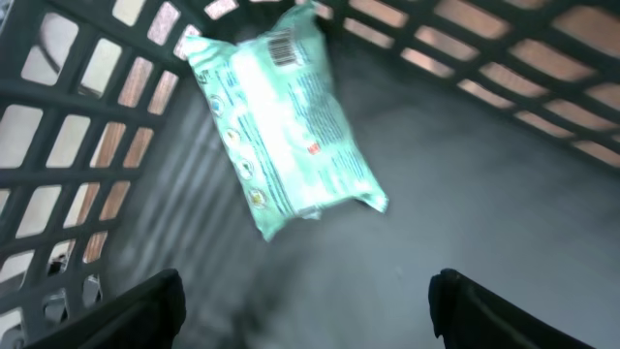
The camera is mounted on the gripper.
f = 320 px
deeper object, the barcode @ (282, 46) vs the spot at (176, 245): the spot at (176, 245)
